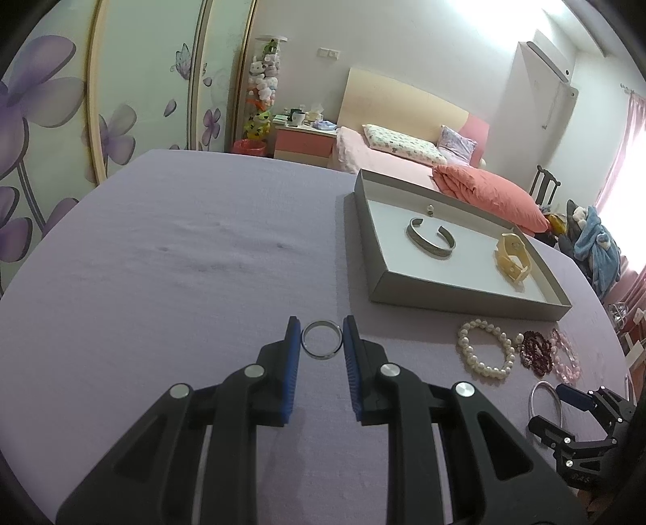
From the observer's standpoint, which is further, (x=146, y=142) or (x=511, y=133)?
(x=511, y=133)

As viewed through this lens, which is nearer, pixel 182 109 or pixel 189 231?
pixel 189 231

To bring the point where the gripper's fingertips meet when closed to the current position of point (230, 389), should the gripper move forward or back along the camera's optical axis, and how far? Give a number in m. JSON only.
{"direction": "back", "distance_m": 0.063}

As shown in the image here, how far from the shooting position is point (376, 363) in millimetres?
84

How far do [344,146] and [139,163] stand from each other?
58.40 inches

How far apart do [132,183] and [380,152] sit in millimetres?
1649

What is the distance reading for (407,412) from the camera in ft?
0.19

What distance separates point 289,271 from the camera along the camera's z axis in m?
0.21

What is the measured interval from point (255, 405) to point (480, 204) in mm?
1353

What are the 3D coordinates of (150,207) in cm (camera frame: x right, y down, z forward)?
(-19.9, -6.5, 23.3)

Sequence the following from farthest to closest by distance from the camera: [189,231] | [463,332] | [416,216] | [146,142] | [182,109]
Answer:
[182,109] > [146,142] > [416,216] > [189,231] > [463,332]

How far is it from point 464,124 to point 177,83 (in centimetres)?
231.1

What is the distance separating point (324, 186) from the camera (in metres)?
0.34

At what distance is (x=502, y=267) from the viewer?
0.29 metres

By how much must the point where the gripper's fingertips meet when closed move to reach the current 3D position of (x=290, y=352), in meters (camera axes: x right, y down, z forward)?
(-0.012, 0.000, -0.038)

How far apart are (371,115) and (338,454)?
7.295ft

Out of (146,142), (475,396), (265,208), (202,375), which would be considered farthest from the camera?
(146,142)

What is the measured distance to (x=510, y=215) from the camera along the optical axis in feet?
3.53

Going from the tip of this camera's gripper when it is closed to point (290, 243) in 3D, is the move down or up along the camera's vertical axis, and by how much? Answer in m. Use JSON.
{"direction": "up", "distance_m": 0.054}

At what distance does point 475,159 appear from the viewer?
6.530 ft

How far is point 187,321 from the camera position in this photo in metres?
0.15

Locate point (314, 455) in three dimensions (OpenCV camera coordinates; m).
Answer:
(-0.005, 0.108, 0.109)

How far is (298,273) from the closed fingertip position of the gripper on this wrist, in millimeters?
85

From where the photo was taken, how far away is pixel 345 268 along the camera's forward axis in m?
0.23

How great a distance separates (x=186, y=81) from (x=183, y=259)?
1.30 meters

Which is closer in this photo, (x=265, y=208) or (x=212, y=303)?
(x=212, y=303)

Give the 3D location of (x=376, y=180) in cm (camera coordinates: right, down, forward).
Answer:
(7.7, -11.9, 33.9)
